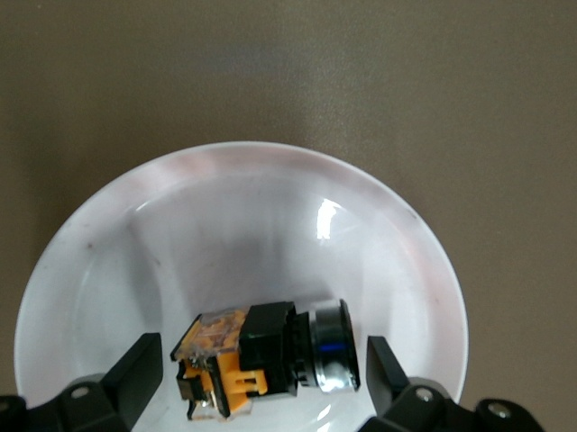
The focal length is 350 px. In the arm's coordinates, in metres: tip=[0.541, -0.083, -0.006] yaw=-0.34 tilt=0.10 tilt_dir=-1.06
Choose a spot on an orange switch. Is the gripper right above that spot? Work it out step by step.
Orange switch: at (261, 355)
Going straight down, the gripper lands at: (267, 344)
Offset right in the image ≈ -0.002 m
Offset up in the image ≈ 0.018 m (as if seen from straight overhead; perspective puts the point's pixel below the landing spot)
Image right, in the arm's axes = (cos(yaw), sin(yaw)) = (cos(-0.34), sin(-0.34)) = (0.943, -0.333)
Image up, in the arm's axes = (-sin(yaw), cos(yaw)) = (0.333, 0.943)
Move = offset right · image right + offset up · image up = -0.002 · (0.943, -0.333) + 0.018 · (0.333, 0.943) = (0.004, 0.018) m
New position = tip + move = (0.541, -0.083) + (0.004, 0.018) = (0.545, -0.065) m
Distance to move = √(0.004² + 0.018²) = 0.018 m
Lined up (within 0.02 m)? 0.018 < 0.02, so yes
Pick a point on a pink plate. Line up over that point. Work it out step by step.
Pink plate: at (226, 180)
Going straight down, the gripper lands at: (267, 344)
Offset right in the image ≈ -0.016 m
Offset up in the image ≈ 0.077 m
Image right, in the arm's axes = (cos(yaw), sin(yaw)) = (cos(-0.34), sin(-0.34)) = (0.943, -0.333)
Image up, in the arm's axes = (-sin(yaw), cos(yaw)) = (0.333, 0.943)
Move = offset right · image right + offset up · image up = -0.016 · (0.943, -0.333) + 0.077 · (0.333, 0.943) = (0.011, 0.078) m
New position = tip + move = (0.541, -0.083) + (0.011, 0.078) = (0.552, -0.005) m
Distance to move = √(0.011² + 0.078²) = 0.079 m
Already lined up (within 0.02 m)? 0.079 ≥ 0.02, so no
